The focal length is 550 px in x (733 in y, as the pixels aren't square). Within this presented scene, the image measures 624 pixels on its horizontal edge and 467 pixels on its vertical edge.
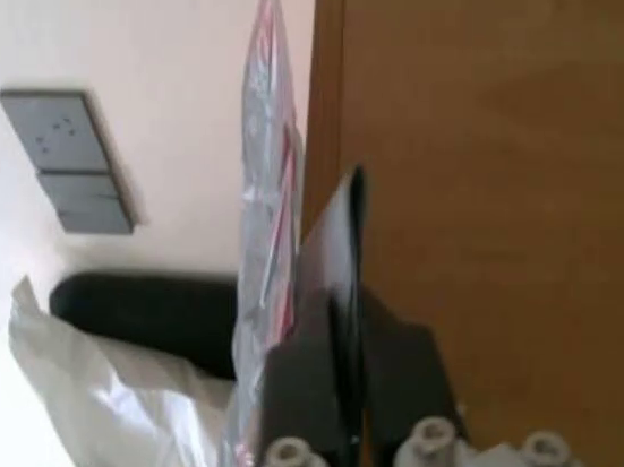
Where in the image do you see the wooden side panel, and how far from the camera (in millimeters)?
(605, 112), 213 millimeters

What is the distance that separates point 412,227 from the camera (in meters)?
0.193

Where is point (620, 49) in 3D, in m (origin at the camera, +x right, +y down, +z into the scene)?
(0.127, -0.057, 0.226)

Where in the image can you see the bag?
(267,123)

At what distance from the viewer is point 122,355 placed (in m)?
0.717

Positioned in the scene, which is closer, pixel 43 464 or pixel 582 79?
pixel 582 79

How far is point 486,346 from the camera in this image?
0.175m

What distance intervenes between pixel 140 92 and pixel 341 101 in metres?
0.358

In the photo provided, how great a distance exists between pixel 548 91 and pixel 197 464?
22.00 inches

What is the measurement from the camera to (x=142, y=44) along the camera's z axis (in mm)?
485

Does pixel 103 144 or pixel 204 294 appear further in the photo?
pixel 204 294

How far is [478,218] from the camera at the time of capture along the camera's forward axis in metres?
0.194

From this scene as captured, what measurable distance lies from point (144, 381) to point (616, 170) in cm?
60.2

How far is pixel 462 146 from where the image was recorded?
8.17 inches

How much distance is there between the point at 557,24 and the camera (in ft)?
0.766

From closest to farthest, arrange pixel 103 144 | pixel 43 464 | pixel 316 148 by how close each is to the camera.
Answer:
1. pixel 316 148
2. pixel 103 144
3. pixel 43 464

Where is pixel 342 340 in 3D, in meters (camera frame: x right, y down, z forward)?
(0.007, 0.018, 0.124)

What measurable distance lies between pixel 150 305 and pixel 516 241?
0.608 m

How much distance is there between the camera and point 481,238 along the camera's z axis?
0.191 m
